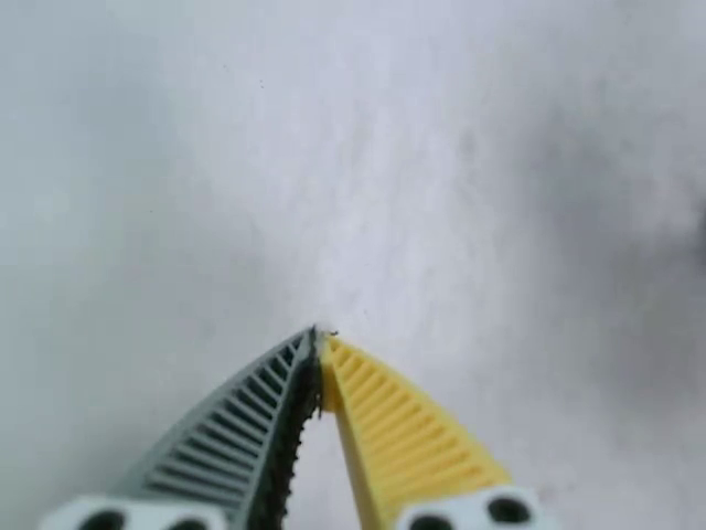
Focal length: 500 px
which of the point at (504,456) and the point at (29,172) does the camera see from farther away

point at (29,172)

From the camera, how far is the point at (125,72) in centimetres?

21.0

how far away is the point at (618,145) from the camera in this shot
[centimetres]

18.3

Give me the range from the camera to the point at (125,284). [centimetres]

19.6

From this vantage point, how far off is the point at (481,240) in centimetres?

18.3

